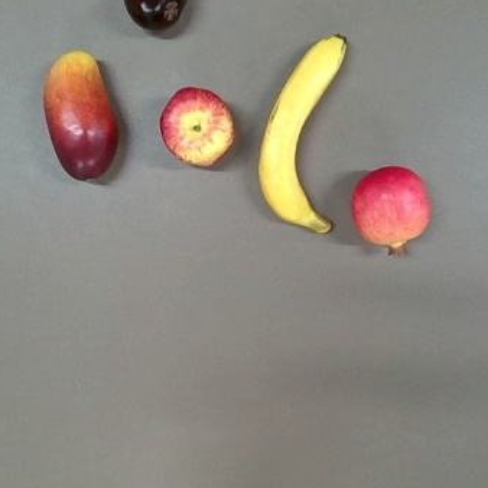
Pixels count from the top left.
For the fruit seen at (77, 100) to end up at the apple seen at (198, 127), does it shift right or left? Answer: right
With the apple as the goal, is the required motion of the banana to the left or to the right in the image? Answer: left
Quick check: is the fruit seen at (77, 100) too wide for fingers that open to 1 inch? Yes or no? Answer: yes
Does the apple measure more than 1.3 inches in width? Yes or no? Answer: yes
